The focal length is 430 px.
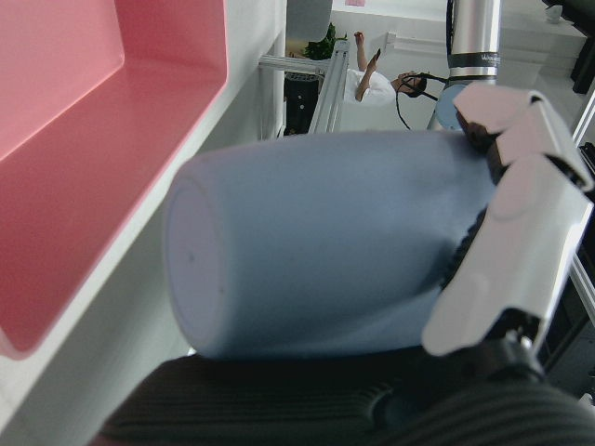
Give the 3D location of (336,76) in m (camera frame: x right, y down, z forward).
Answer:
(0.079, -0.316, 0.912)

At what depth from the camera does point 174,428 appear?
0.246ft

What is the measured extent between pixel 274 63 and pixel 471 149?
0.920 m

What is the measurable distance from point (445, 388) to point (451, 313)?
0.014m

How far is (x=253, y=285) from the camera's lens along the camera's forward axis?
0.097 m

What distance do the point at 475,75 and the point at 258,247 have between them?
27.23 inches

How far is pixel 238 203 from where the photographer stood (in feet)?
0.300

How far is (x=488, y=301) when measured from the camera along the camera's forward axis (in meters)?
0.078

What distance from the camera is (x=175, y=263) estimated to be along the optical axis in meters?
0.111

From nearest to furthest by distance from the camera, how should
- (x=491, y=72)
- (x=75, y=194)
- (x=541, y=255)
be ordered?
(x=541, y=255)
(x=75, y=194)
(x=491, y=72)

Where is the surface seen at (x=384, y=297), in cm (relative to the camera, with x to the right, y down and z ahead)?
(1.9, 1.6, 9.8)

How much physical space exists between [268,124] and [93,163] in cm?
87.4

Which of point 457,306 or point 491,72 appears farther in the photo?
point 491,72

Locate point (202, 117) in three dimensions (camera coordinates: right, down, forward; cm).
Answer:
(-7.9, -8.9, 35.3)

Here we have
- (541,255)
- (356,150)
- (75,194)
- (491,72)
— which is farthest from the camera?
(491,72)

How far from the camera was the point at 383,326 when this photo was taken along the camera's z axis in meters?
0.101

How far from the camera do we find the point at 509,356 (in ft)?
0.232

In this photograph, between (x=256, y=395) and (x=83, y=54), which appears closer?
(x=256, y=395)

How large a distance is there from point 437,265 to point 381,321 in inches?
0.73

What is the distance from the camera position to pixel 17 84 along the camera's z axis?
28.4 centimetres

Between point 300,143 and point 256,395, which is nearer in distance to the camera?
point 256,395

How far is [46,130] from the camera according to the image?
312 millimetres
